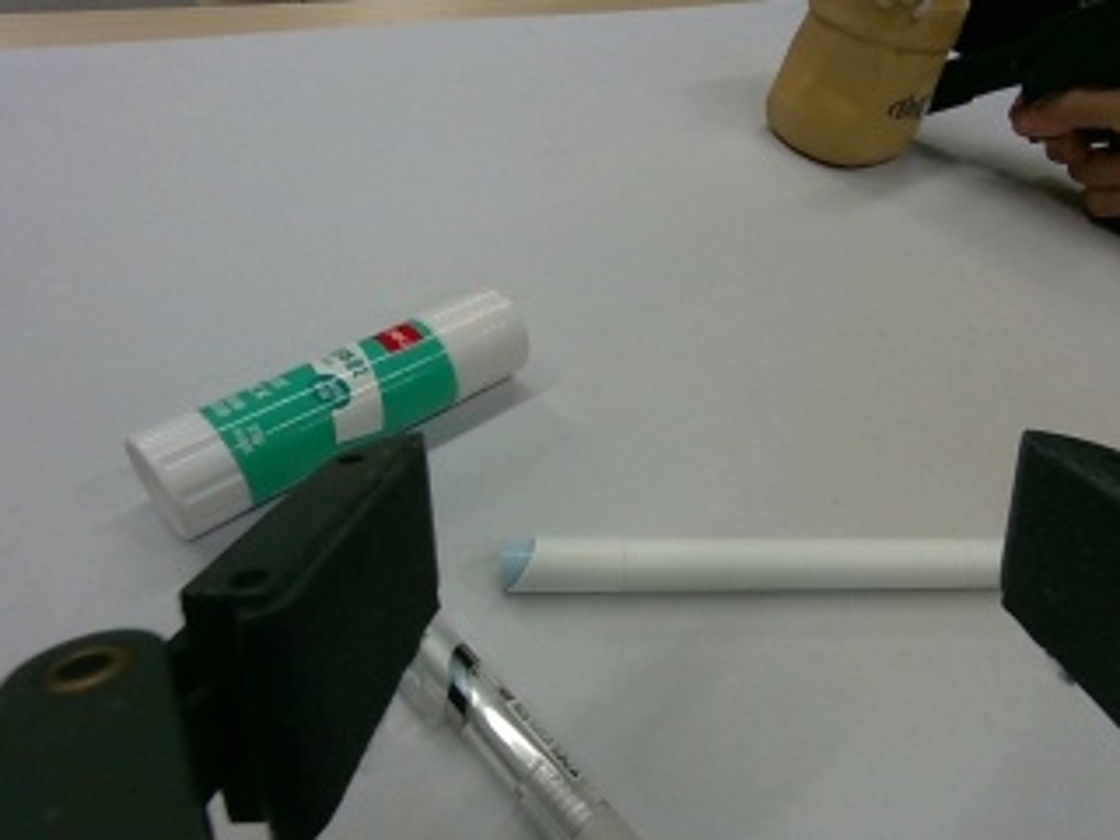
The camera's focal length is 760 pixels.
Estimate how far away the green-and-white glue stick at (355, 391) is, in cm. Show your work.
True span: about 9.6 cm
Edge pixels: (151, 493), (515, 312)
Span in pixels = sqrt((515 - 151)^2 + (493 - 312)^2) = 407 px
Depth = focal length * true span / span in pixels = 760 * 9.6 / 407 = 17.9 cm
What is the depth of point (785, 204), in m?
0.35
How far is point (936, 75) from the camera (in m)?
0.37
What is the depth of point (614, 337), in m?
0.25
